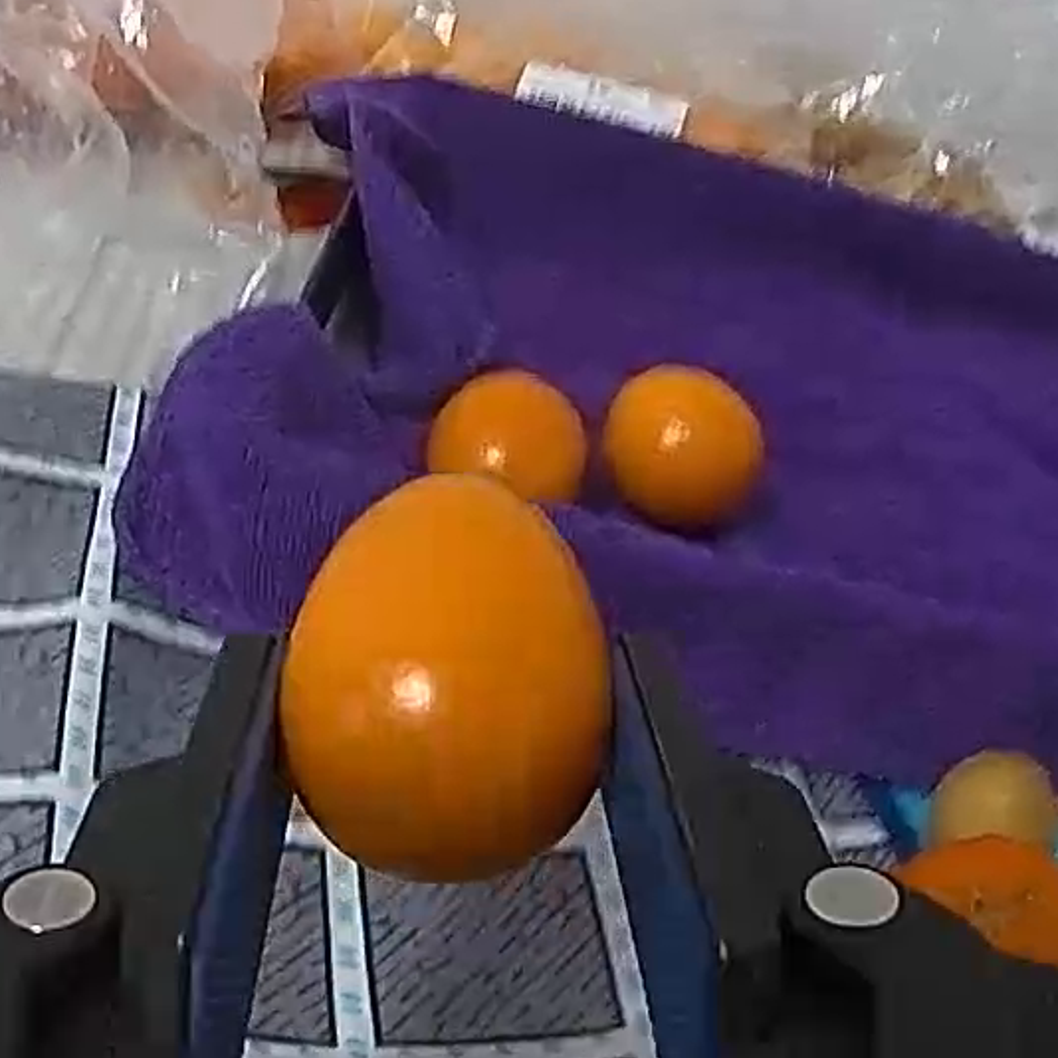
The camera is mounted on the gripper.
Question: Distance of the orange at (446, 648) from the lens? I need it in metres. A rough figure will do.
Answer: 0.10

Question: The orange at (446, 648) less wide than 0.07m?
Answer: yes

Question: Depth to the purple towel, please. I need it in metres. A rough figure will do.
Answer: 0.28

